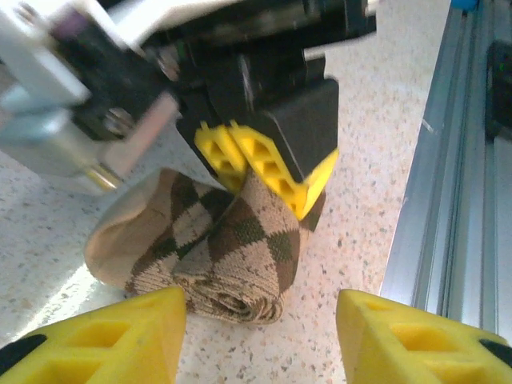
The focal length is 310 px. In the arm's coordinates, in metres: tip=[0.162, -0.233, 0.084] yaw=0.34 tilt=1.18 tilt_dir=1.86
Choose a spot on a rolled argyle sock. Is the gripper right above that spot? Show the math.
Rolled argyle sock: pixel (231, 257)
Going straight down, the gripper lands at: (243, 360)
Offset right in the image ≈ -0.009 m
Offset up in the image ≈ 0.029 m
Image right, in the arm's axes = (cos(yaw), sin(yaw)) = (cos(0.34), sin(0.34)) = (0.943, 0.333)
Image up, in the arm's axes = (-sin(yaw), cos(yaw)) = (-0.333, 0.943)
Move = offset right × image right + offset up × image up = -0.009 × (0.943, 0.333) + 0.029 × (-0.333, 0.943) = (-0.018, 0.024) m
New position = tip + move = (0.162, -0.233) + (-0.018, 0.024) = (0.144, -0.209) m
Distance to move = √((-0.018)² + 0.024²) = 0.030 m
Lined up (within 0.02 m)? 0.030 ≥ 0.02, so no
